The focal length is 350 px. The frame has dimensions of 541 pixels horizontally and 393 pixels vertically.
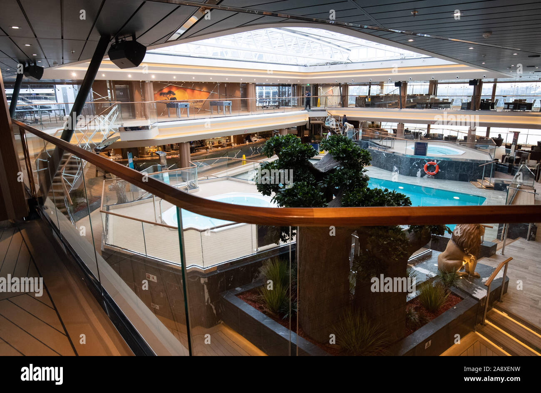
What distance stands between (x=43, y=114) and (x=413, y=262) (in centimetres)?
1216

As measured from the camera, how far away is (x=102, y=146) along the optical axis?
10859mm

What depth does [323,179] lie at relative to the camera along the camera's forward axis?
502 centimetres

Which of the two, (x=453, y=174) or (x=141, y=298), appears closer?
(x=141, y=298)

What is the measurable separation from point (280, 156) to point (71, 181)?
274 centimetres

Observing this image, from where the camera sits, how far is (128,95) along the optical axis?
64.5 feet

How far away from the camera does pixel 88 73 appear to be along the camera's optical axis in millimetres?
5176

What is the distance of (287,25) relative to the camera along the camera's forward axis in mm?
5250

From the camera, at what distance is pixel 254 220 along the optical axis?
112 centimetres

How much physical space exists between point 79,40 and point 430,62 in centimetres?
2125

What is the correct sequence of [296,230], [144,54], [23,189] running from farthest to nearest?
1. [144,54]
2. [23,189]
3. [296,230]

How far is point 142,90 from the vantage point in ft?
63.9

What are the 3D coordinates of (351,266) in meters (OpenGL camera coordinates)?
(0.40, -0.35, -1.74)

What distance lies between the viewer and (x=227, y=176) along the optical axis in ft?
46.7

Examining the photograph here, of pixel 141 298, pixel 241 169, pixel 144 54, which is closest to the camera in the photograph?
pixel 141 298

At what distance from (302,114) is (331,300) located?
22090mm

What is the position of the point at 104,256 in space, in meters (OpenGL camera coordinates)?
(-1.03, -0.37, -2.14)

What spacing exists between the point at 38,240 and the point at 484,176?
16.2m

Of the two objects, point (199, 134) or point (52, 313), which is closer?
point (52, 313)

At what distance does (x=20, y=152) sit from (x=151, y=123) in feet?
32.1

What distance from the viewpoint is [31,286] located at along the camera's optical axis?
7.97 feet

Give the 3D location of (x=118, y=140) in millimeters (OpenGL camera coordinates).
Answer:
(-5384, 1989, -12219)

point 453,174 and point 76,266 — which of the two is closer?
point 76,266
